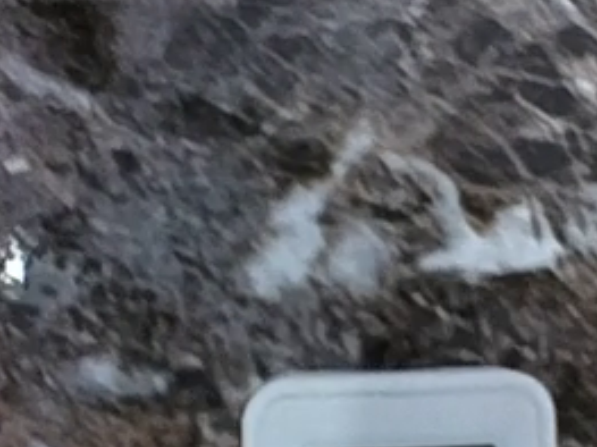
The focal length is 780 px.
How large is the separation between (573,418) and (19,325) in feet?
0.256

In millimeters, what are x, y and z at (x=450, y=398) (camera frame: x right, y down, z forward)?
(17, 19, 84)

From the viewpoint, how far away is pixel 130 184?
0.342ft

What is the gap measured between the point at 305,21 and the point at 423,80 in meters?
0.019

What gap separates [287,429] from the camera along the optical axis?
8.3 cm

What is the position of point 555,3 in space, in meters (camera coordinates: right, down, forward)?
(0.039, -0.035, 0.113)

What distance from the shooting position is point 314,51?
0.357 feet

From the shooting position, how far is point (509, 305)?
0.105m

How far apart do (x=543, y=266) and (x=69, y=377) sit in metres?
0.067

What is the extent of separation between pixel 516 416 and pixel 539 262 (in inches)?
1.18

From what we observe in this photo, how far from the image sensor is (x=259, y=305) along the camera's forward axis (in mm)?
103

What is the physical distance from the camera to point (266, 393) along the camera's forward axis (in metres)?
0.085

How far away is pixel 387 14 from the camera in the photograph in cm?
11.1

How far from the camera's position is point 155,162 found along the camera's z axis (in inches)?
4.13

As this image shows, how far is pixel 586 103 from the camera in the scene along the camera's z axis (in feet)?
0.363

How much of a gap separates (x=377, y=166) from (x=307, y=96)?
1.4 cm

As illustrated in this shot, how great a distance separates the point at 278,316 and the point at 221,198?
1.8 centimetres

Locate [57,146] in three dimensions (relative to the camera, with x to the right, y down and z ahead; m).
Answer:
(-0.033, -0.011, 0.104)
